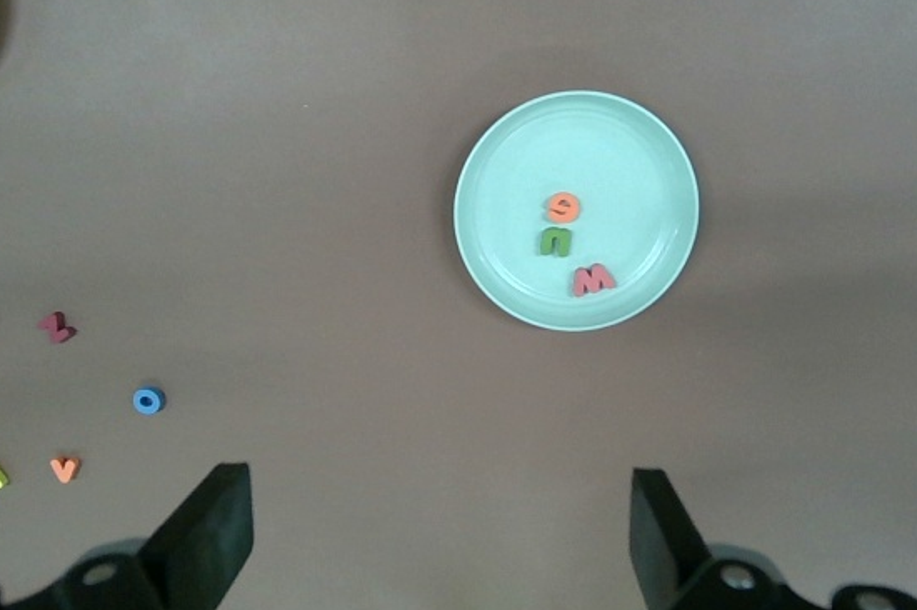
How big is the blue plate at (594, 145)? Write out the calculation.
Physical size ≈ 19.7 cm
Edges: (454, 211), (697, 211)
Size in the image = 697 - 454 = 243 px
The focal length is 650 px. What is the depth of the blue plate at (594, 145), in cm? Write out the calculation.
Depth = focal length * physical size / size in the image = 650 * 19.7 / 243 = 52.7 cm
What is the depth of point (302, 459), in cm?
60.6
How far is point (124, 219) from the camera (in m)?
0.556
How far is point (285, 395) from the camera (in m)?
0.591
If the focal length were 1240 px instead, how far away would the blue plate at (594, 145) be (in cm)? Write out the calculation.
Depth = focal length * physical size / size in the image = 1240 * 19.7 / 243 = 100.5 cm
